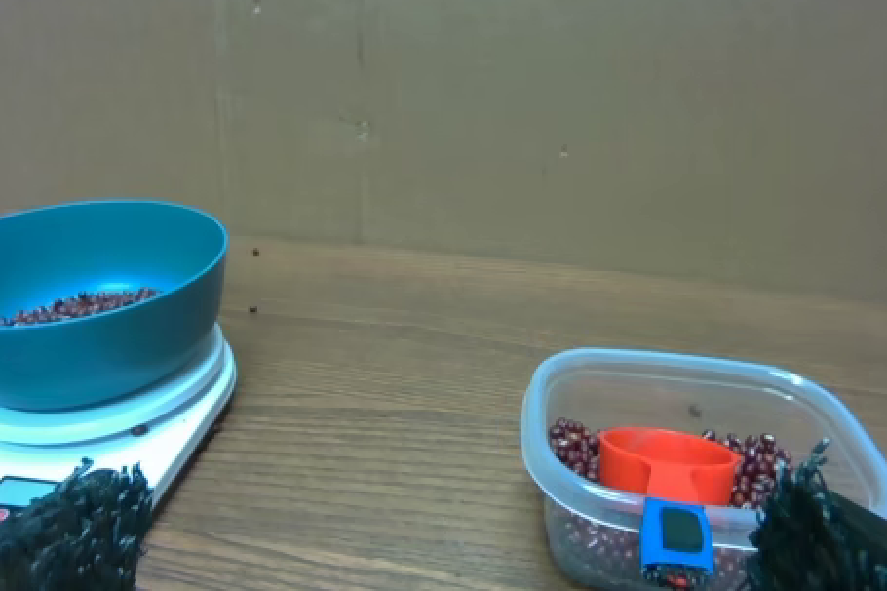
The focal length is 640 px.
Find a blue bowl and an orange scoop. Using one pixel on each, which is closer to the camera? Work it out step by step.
Blue bowl: at (45, 254), depth ~ 40.8 cm
Orange scoop: at (661, 463), depth ~ 27.6 cm
Compare the depths: 27.6 < 40.8
Closer to the camera: orange scoop
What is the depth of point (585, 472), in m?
0.312
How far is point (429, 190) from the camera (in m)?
0.610
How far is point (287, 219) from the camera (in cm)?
64.3
